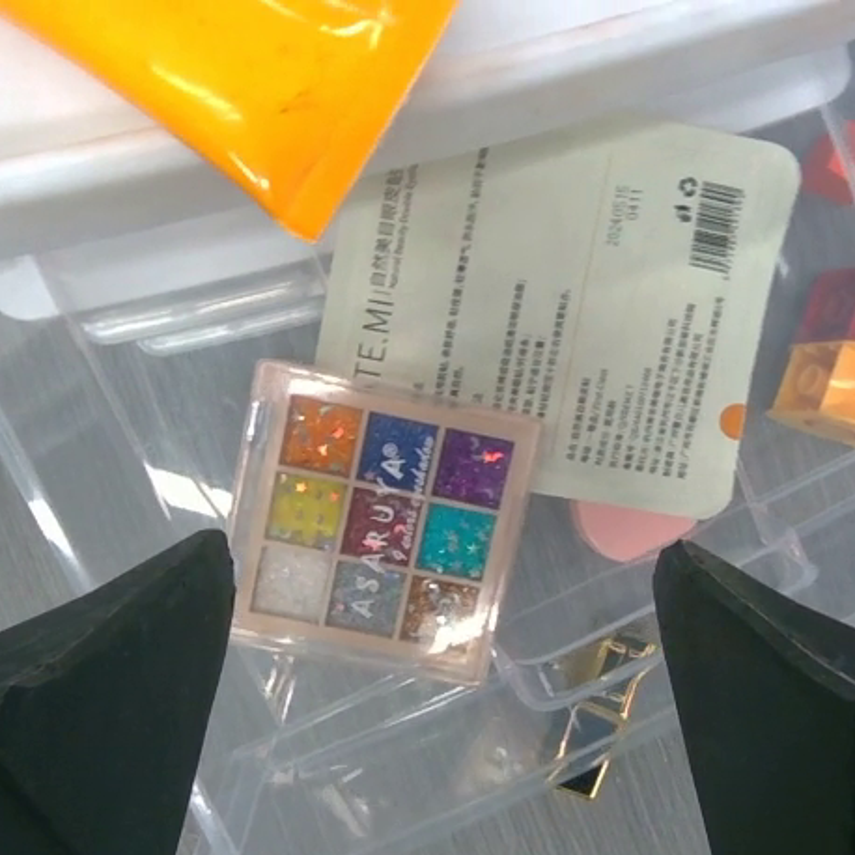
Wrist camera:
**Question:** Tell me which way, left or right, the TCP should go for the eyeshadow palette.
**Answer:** left

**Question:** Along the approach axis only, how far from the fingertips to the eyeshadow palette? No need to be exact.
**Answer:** 4cm

